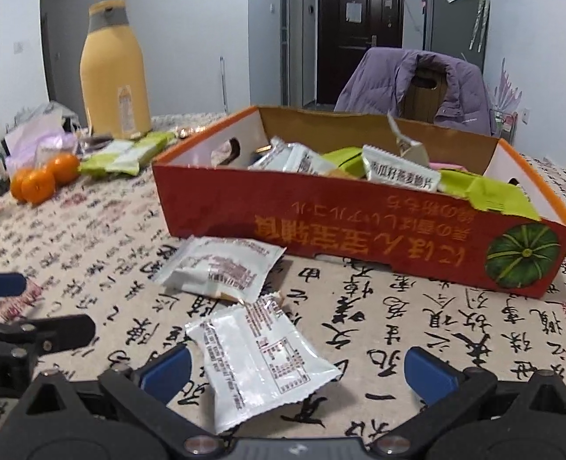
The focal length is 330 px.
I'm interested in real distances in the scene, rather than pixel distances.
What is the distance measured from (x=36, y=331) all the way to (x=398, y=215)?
0.709 feet

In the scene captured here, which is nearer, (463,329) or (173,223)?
(463,329)

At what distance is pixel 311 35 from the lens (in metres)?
4.023

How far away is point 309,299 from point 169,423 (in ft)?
0.526

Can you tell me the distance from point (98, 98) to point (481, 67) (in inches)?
118.26

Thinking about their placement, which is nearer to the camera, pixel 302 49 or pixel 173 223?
pixel 173 223

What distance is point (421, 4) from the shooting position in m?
3.432

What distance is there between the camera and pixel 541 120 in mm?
1215

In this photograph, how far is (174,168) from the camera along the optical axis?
239 mm

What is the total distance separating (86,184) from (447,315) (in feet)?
1.560

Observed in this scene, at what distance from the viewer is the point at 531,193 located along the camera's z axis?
241mm

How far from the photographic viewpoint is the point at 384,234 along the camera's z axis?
0.708 feet

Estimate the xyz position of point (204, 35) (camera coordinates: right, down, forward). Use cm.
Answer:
(-70.4, -174.8, 248.2)

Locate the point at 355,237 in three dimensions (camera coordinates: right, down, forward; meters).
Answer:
(0.051, 0.005, 0.225)

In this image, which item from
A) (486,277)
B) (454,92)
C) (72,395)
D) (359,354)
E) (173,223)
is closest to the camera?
(72,395)

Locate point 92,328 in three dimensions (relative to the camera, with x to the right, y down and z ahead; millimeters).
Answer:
(-107, 51, 154)

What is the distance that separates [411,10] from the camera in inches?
139.17

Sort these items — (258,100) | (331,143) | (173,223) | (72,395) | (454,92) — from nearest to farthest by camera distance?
(72,395)
(173,223)
(331,143)
(454,92)
(258,100)

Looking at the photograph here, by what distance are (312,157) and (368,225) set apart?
81mm

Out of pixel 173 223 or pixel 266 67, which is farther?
pixel 266 67

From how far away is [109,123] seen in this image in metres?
0.565

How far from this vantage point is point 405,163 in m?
0.237

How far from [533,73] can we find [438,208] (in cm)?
191.1
